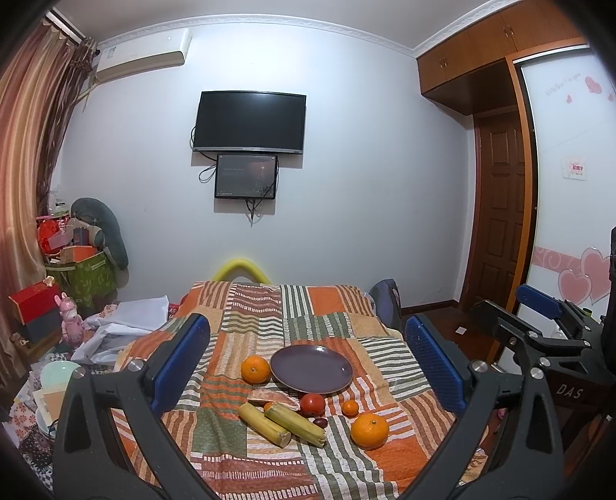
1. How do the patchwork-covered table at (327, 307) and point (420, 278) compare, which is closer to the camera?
the patchwork-covered table at (327, 307)
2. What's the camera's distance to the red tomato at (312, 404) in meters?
roughly 0.36 metres
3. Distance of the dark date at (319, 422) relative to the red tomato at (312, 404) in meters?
roughly 0.04 metres
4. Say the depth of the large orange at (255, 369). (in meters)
roughly 0.44 metres
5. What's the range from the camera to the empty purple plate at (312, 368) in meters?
roughly 0.51 metres
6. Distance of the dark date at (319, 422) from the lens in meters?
roughly 0.33 metres
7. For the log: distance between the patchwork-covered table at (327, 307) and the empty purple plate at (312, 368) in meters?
roughly 0.30 metres
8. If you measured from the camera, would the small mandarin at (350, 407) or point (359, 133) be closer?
the small mandarin at (350, 407)
